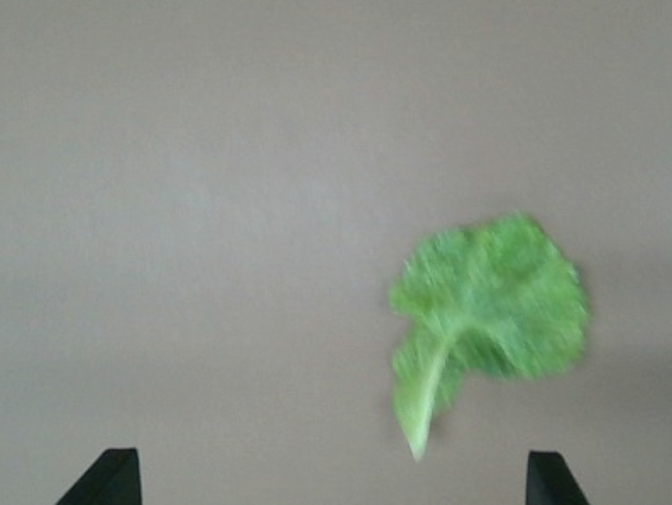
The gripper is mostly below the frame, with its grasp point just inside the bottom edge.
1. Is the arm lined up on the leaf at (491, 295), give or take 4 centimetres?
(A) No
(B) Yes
A
